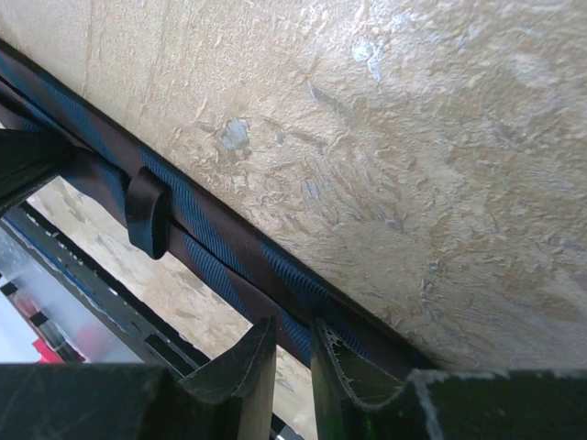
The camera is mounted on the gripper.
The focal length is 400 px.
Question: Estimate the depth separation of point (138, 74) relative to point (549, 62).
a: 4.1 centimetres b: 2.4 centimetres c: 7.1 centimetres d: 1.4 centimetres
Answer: c: 7.1 centimetres

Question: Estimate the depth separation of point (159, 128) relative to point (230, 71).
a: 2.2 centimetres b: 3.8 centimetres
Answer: b: 3.8 centimetres

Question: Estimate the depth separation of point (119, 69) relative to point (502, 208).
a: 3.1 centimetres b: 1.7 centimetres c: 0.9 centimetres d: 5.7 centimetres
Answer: d: 5.7 centimetres

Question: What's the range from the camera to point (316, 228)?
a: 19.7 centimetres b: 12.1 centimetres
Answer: b: 12.1 centimetres

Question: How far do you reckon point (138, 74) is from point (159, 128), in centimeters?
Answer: 1.9 centimetres

